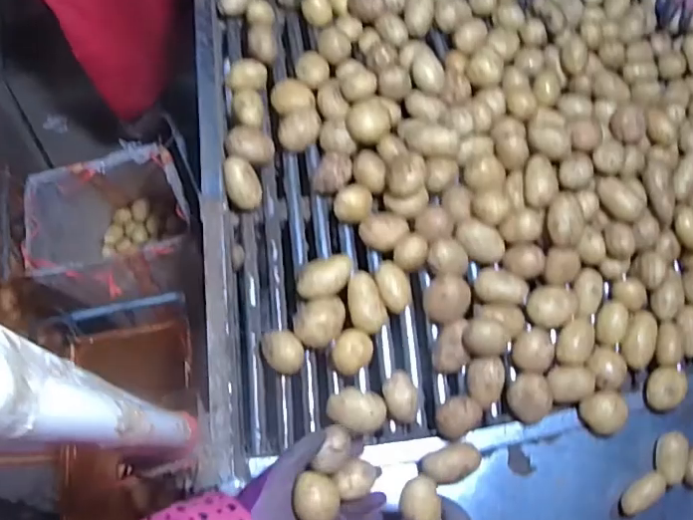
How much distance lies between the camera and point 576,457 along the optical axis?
0.695m

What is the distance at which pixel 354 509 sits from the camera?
1.917 ft

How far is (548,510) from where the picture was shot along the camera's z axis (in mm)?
662

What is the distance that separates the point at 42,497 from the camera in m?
1.087

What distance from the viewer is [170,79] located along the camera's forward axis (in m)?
1.278

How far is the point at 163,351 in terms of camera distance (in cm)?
126.4

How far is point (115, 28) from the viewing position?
1.106 metres

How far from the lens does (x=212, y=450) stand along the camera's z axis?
2.051 ft

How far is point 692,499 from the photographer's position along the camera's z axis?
0.682 meters
